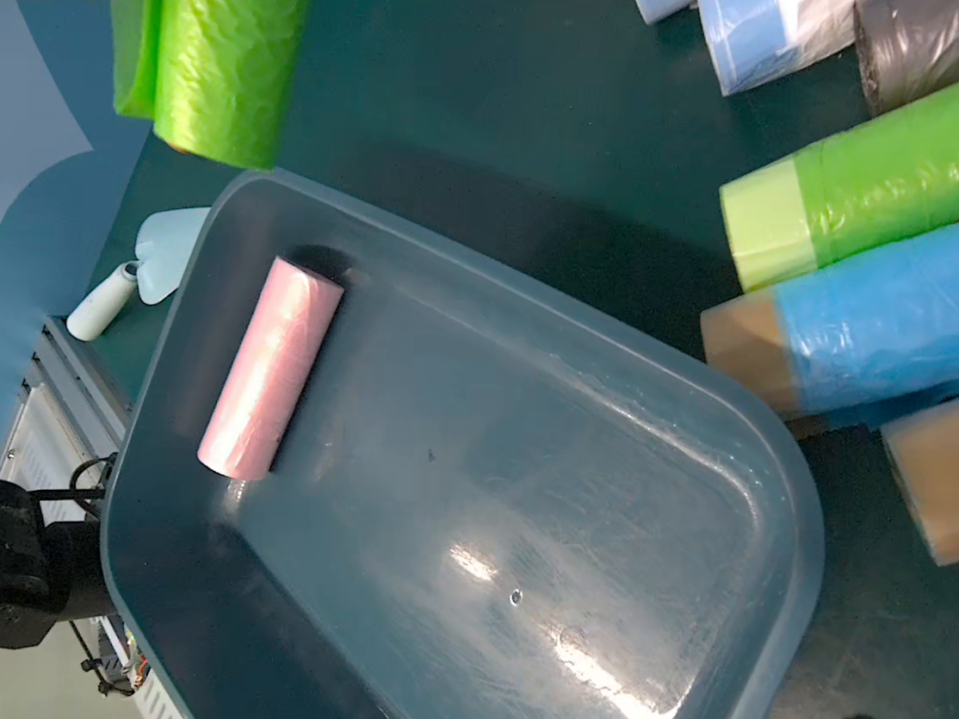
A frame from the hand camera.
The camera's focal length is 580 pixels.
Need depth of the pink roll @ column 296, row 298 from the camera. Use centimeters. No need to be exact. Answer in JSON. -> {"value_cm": 34}
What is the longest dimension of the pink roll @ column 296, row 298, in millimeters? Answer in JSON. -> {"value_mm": 127}
